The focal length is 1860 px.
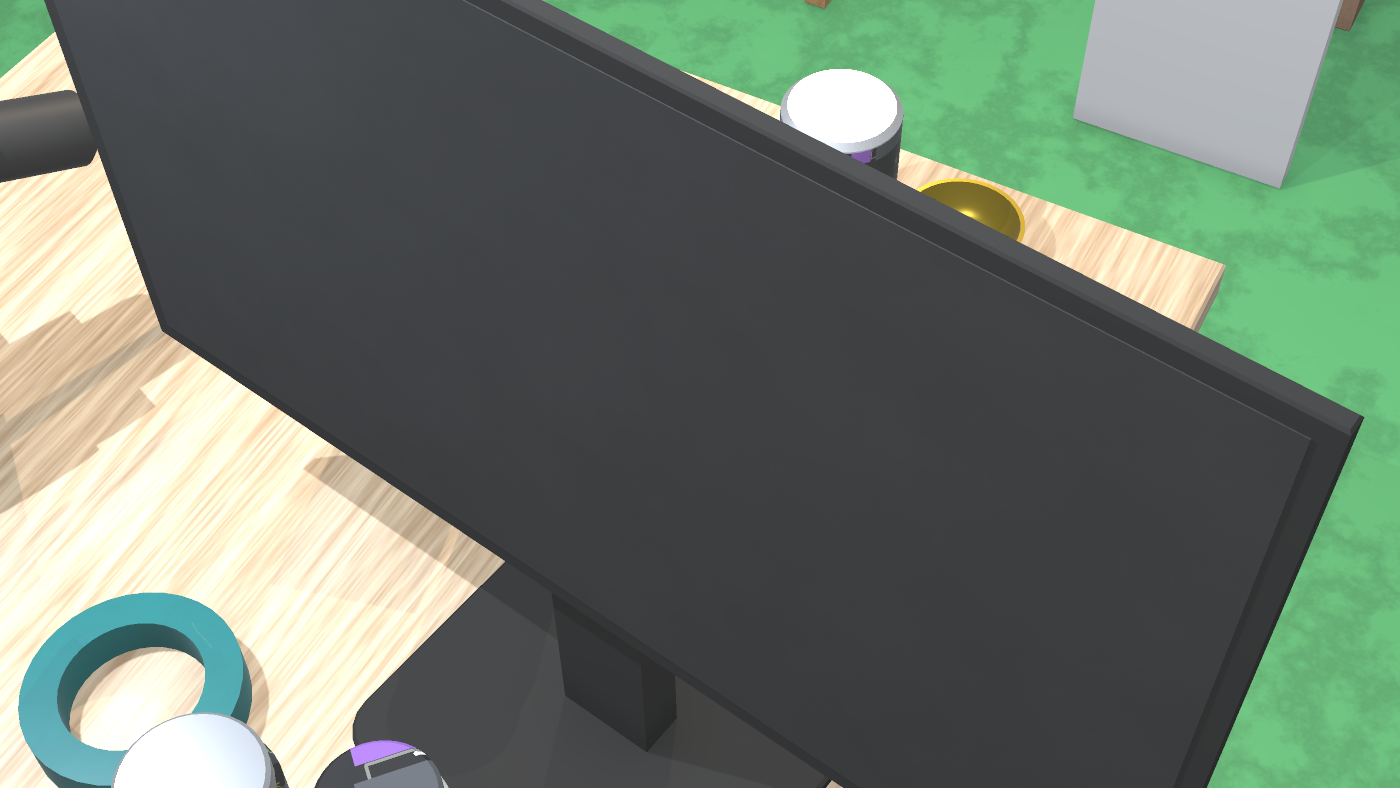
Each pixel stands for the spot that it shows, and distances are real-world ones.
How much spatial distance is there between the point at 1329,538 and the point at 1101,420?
5.602 ft

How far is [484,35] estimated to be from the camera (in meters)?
0.612

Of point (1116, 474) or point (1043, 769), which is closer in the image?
point (1116, 474)

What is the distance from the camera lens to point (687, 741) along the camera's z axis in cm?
95.8

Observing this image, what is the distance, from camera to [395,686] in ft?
3.217

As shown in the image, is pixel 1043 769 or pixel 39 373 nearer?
pixel 1043 769

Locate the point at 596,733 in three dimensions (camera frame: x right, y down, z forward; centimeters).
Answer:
(-5.4, 17.6, 96.1)

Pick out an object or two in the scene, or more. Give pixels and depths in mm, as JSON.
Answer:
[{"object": "monitor", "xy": [706, 409], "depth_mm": 676}]

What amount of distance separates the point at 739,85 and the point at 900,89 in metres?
0.227

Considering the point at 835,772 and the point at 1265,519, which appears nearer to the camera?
the point at 1265,519

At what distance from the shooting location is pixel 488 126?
64.7 centimetres

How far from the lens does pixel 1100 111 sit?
2.541 meters

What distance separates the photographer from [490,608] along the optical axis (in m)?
1.011

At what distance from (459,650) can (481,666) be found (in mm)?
16

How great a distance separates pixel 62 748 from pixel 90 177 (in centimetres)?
44.9

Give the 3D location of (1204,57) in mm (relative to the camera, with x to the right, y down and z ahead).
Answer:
(650, -433, 2393)

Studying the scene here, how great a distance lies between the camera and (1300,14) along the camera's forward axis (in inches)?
89.70

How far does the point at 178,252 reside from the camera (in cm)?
89.7
